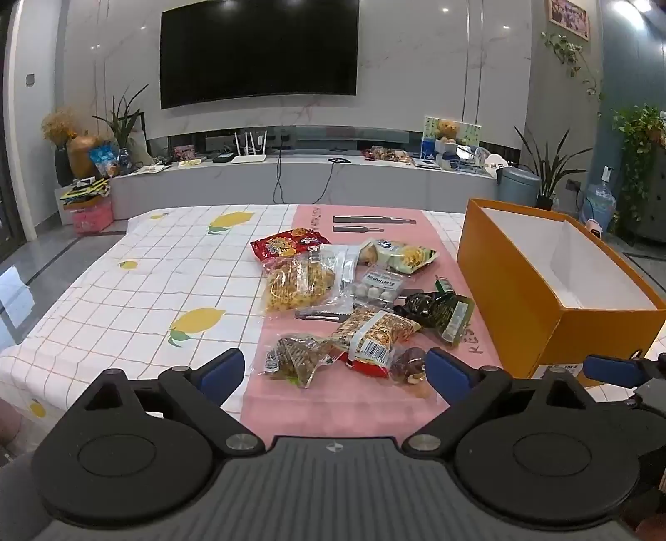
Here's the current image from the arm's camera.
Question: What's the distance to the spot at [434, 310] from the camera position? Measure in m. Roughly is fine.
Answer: 0.4

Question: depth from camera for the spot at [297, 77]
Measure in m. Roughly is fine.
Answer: 1.5

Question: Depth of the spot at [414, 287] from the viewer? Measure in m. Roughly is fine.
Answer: 0.4

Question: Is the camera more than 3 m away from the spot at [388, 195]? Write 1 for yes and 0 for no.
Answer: 0

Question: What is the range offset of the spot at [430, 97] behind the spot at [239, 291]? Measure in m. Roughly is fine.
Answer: 1.2

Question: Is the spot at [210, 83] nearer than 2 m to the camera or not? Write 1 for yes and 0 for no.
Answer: 1

